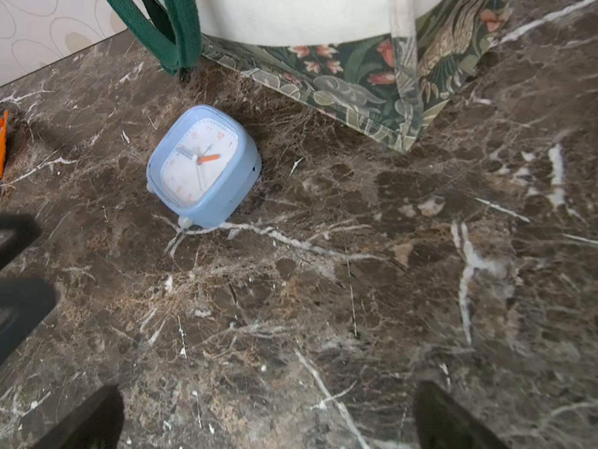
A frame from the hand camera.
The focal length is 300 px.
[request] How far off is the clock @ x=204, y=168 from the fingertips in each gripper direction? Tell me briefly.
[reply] It's 6 cm to the left, 2 cm up and 19 cm forward.
